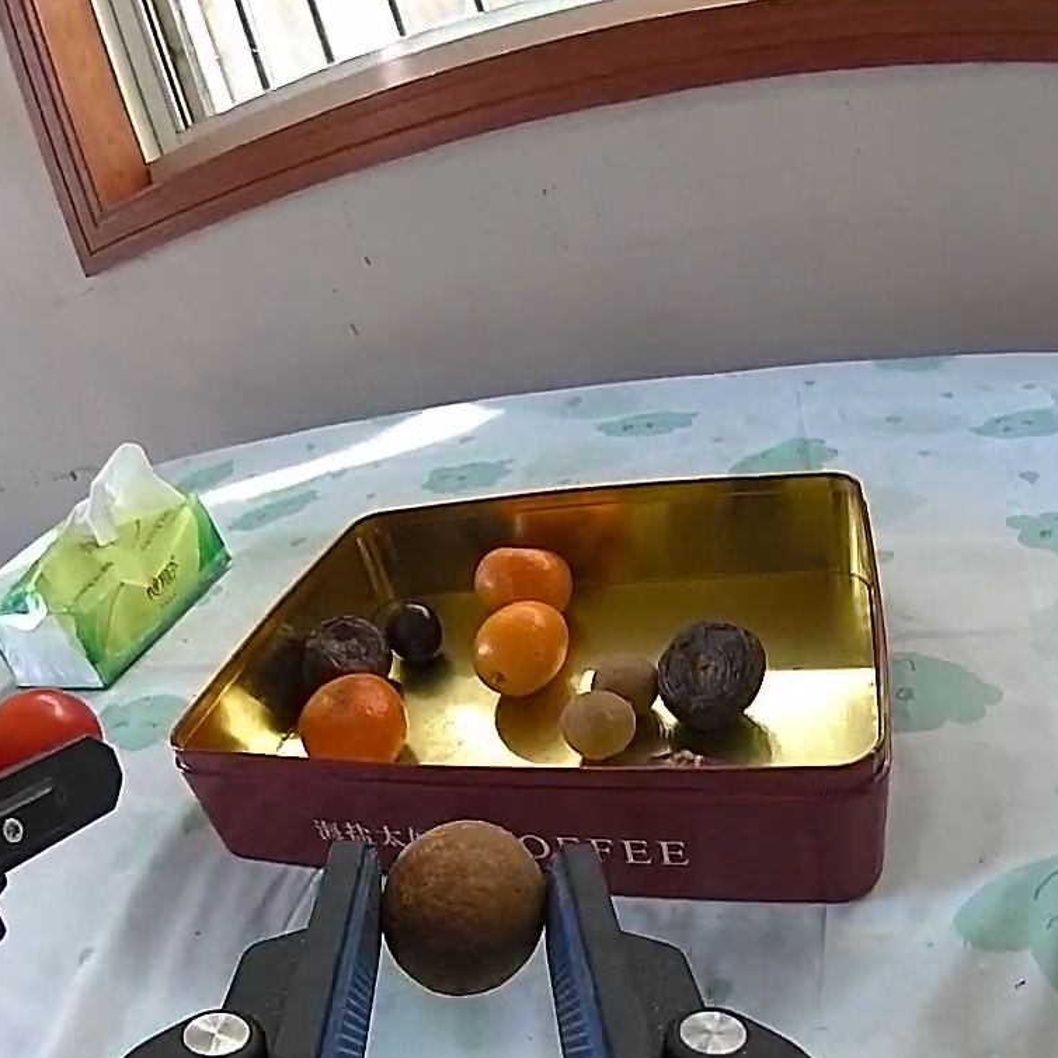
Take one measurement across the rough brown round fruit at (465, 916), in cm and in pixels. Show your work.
Physical span ≈ 2.5 cm
Edge pixels: (465, 820), (465, 995)
Span in the image = 995 - 820 = 175 px
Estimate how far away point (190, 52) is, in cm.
85.9
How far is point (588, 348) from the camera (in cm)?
74.2
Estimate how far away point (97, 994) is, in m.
0.265
